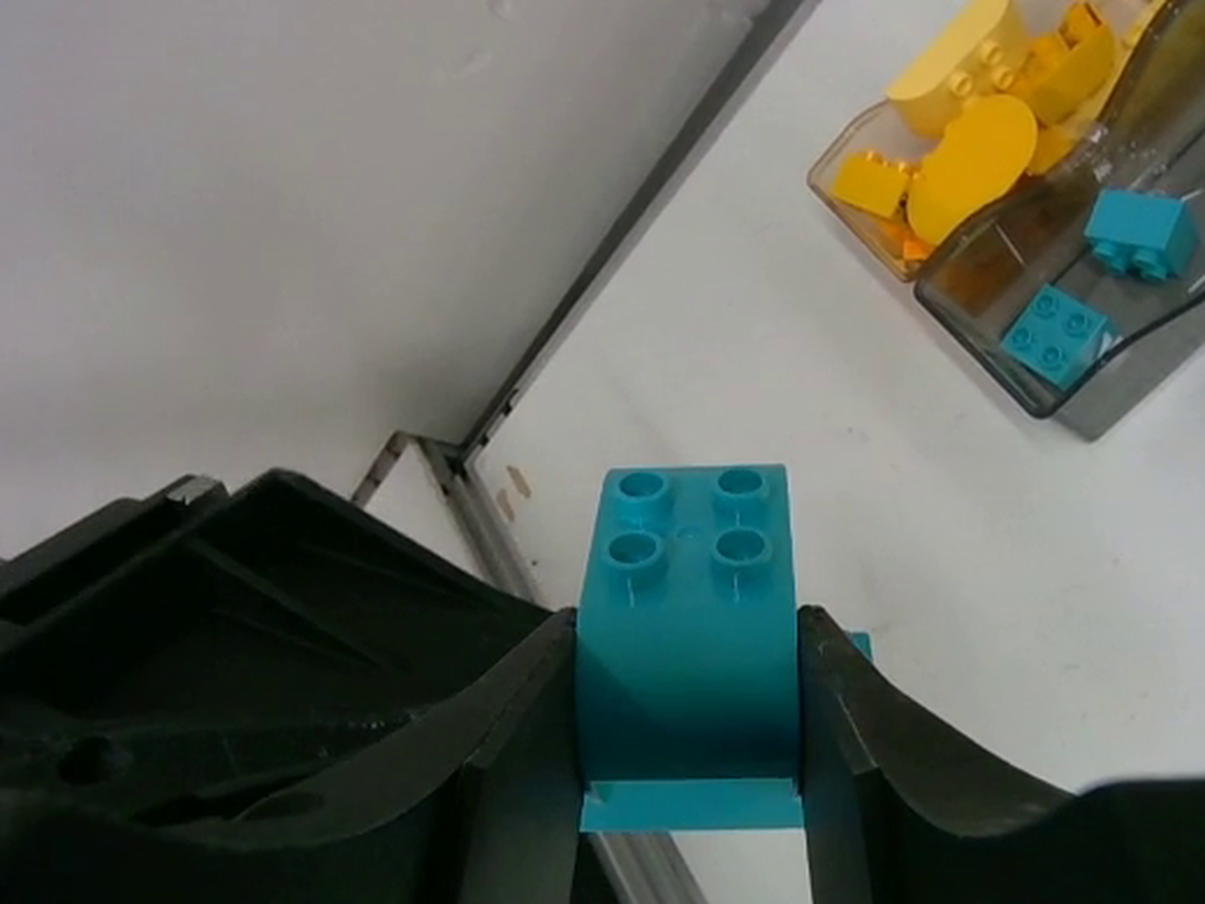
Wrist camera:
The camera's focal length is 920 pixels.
Input: Range to the teal lego block at 684,673? Reply in plain English.
Output: It's roughly 12.7 cm from the lens.
Input: Whats the length of the teal-blue lego block at 1143,235
Reply in plain English.
Output: About 4.3 cm.
Input: The teal-blue lego block at 1143,235 less wide than 1.7 cm? True or false?
Output: False
Input: Along the viewing direction, how far away is the teal-blue lego block at 1143,235? Reply in plain English.
Output: I'd estimate 34.0 cm.
